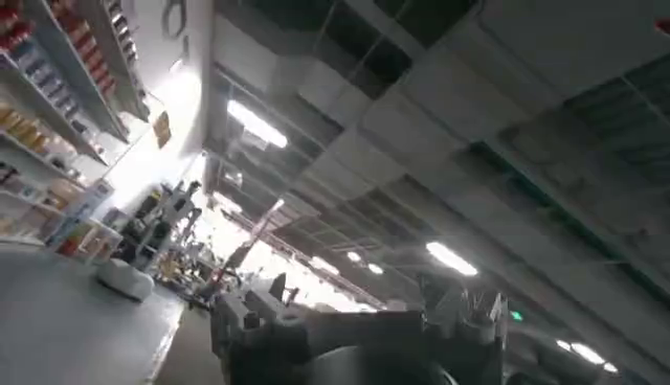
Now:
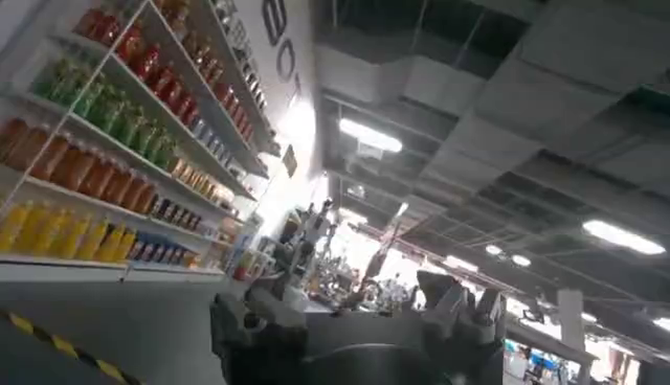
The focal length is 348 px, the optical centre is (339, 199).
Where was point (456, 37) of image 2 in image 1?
[354, 53]
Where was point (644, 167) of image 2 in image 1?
[476, 206]
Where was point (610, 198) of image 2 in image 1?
[450, 226]
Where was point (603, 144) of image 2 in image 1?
[452, 181]
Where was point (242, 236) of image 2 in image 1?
[80, 204]
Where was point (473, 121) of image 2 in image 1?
[355, 135]
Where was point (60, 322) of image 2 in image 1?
out of view
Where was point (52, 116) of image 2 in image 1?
out of view
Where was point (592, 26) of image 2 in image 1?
[458, 79]
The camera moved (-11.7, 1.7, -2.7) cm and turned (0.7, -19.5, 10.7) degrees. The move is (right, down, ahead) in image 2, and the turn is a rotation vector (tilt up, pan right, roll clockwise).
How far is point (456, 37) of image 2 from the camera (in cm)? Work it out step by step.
In image 1: (354, 53)
Lens distortion: small
Without the rotation = (354, 53) rotated by (-0.7, 19.5, -10.7) degrees = (448, 37)
Disparity in x = 448 − 456 = -8 px, too small to triangulate
Depth by eye ≈ 448.3 cm
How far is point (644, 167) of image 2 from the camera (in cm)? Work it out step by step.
In image 1: (476, 206)
Lens distortion: small
Without the rotation = (476, 206) rotated by (-0.7, 19.5, -10.7) degrees = (640, 168)
Disparity in x = 640 − 644 = -4 px, too small to triangulate
Depth by eye ≈ 441.9 cm
